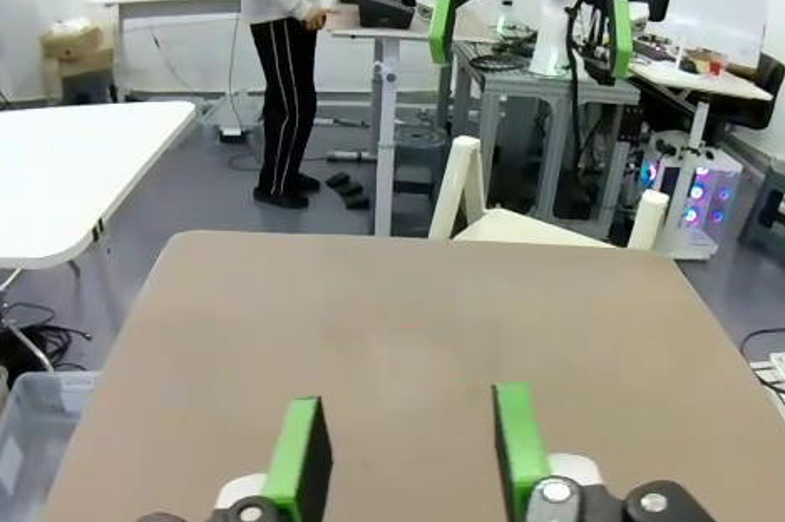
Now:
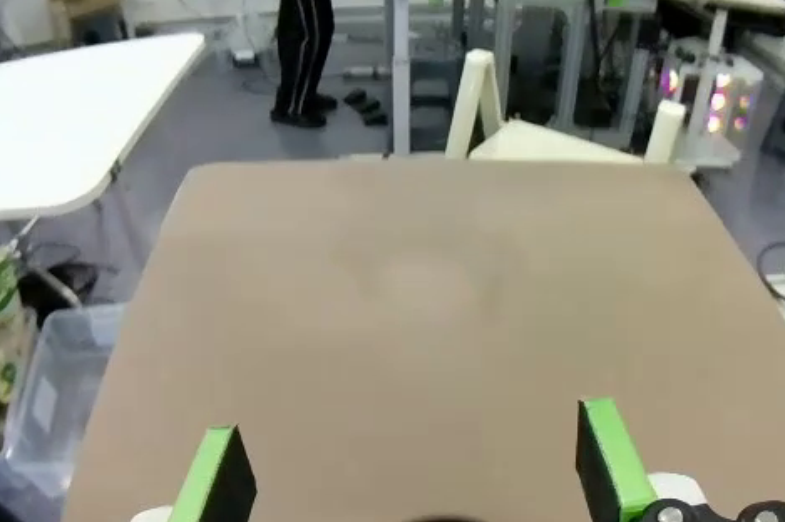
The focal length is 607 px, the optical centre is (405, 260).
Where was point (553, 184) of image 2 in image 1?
[538, 267]
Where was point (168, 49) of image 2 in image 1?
[157, 112]
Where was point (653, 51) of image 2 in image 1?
[634, 143]
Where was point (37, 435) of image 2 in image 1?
[0, 495]
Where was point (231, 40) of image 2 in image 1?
[220, 116]
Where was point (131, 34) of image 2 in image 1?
[121, 99]
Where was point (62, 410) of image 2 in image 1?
[27, 473]
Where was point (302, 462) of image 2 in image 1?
out of view
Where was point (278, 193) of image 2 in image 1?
[262, 263]
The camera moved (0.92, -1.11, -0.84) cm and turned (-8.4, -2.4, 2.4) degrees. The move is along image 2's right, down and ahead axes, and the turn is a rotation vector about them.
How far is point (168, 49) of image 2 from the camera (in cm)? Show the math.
Same point in image 1: (157, 112)
Lens distortion: too large to triangulate
Estimated depth ~ 102.7 cm
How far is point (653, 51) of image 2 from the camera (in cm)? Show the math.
Same point in image 1: (634, 143)
Lens distortion: too large to triangulate
Estimated depth ~ 210.0 cm
